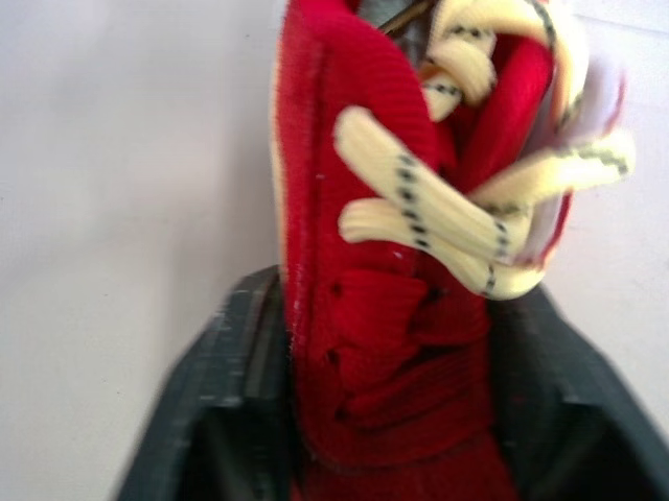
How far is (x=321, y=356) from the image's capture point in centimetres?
6.8

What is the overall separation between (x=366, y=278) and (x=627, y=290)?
77mm

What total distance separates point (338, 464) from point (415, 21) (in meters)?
0.088

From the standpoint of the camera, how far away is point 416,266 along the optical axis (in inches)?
2.59

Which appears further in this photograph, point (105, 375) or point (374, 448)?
point (105, 375)

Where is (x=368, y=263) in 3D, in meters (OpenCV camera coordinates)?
(0.005, 0.002, 0.066)

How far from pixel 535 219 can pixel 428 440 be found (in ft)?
0.135

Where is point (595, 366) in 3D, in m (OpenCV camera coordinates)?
(0.039, 0.018, 0.061)

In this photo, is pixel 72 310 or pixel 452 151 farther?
pixel 72 310

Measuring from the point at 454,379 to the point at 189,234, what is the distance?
0.244 feet

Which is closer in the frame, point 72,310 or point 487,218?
point 487,218

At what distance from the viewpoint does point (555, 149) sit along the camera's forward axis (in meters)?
0.067

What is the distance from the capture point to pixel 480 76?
6.4 cm

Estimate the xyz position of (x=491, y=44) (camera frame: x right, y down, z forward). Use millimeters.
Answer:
(25, -33, 66)

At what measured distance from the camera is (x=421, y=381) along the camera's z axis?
6.7 centimetres

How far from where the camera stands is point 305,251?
0.068 m

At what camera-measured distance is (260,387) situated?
0.191 ft

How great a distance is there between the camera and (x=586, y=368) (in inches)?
2.39

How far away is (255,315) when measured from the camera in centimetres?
7.0

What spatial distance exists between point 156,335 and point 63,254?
0.033 m

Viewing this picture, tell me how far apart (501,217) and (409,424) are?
0.120 ft
